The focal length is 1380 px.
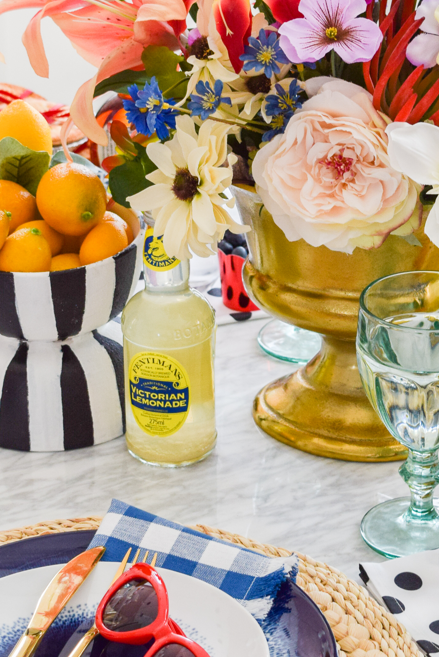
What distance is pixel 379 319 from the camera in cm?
88

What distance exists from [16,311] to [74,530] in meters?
0.17

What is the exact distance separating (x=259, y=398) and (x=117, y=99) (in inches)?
10.1

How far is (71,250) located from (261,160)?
0.63ft

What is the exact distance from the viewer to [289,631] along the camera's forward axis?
78 centimetres

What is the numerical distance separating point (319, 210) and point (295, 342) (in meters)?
0.31

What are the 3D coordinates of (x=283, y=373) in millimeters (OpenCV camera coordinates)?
(52, 36, 1127)

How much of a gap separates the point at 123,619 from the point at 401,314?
0.92 feet

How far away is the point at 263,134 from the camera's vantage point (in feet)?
2.96

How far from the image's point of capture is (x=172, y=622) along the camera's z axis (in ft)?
2.51

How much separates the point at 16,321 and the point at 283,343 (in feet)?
0.88

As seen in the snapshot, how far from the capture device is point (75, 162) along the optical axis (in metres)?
1.08

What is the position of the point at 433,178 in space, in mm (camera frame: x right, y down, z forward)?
(131, -92, 836)

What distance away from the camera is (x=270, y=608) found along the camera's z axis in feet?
2.62

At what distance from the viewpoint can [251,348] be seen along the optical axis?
117 cm

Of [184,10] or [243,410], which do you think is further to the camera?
[243,410]

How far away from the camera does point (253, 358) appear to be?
45.3 inches

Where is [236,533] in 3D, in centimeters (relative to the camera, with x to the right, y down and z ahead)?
(1, 13, 91)

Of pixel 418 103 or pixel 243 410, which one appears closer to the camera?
pixel 418 103

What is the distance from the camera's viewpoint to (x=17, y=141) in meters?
1.02
